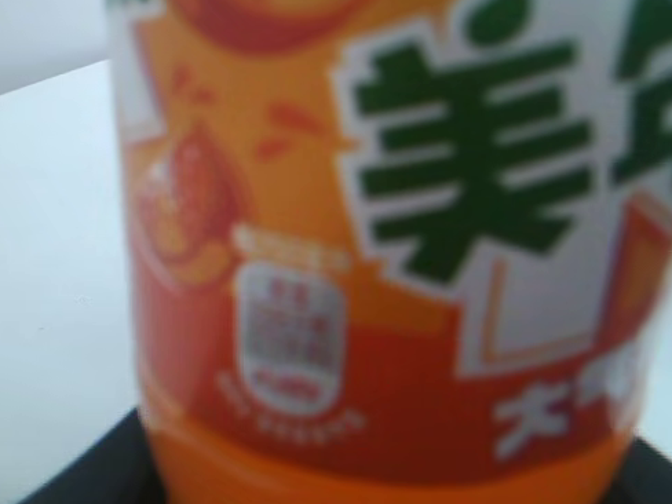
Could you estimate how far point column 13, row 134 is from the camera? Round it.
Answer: About 0.48 metres.
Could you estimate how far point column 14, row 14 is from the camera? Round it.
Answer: About 0.60 metres.
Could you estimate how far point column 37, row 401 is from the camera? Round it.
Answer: About 0.26 metres.
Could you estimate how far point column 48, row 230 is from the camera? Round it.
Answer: About 0.37 metres.
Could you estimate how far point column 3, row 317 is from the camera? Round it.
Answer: About 0.30 metres.
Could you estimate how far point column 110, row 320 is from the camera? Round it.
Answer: About 0.31 metres.
